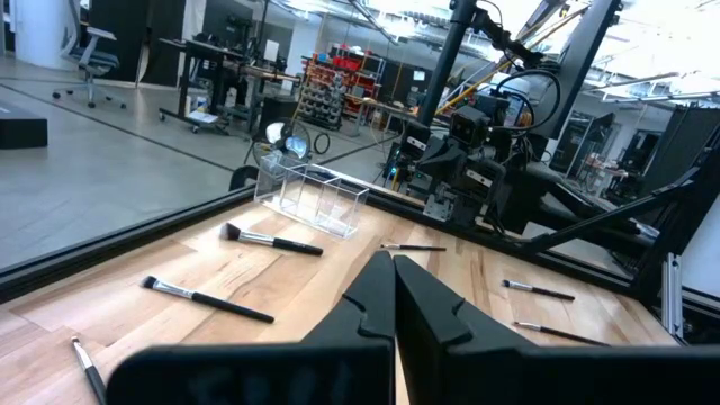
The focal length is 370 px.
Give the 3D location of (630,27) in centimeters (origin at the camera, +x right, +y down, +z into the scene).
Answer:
(225.2, -150.3, 303.6)

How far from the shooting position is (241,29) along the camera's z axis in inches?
135.60

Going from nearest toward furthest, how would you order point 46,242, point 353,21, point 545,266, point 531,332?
point 531,332 < point 545,266 < point 46,242 < point 353,21

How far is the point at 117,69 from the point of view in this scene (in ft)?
11.393

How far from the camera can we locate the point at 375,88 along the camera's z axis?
11.117 feet

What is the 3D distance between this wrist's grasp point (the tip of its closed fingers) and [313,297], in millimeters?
230

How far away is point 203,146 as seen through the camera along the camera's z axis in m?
2.645

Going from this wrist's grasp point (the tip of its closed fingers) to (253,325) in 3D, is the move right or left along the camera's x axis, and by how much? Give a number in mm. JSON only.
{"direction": "left", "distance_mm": 94}

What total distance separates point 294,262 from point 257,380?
0.335m

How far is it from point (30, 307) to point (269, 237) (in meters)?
0.193

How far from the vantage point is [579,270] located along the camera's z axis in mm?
538

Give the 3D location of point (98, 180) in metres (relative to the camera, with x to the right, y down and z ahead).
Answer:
(-1.377, -0.132, 1.875)

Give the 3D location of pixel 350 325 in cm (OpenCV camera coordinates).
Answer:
(-0.2, 2.1, 6.4)

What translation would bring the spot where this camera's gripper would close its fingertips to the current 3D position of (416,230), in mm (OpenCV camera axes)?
(64, 15, 399)

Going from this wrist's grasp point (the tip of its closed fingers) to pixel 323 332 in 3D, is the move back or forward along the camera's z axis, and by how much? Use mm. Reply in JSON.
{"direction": "back", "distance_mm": 48}

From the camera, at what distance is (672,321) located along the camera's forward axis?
0.476 metres

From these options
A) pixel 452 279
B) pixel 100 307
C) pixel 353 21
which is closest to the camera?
pixel 100 307

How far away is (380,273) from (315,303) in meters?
0.244

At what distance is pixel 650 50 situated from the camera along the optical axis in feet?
9.949

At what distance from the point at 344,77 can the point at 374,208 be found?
3.162 m

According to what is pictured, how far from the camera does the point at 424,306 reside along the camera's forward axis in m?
0.072

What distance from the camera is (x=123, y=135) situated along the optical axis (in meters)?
2.436

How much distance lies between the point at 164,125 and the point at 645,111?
159.91 inches

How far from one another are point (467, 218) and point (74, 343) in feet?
1.604

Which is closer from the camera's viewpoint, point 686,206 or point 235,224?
point 235,224

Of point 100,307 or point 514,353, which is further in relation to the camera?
point 100,307

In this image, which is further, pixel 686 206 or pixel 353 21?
pixel 353 21
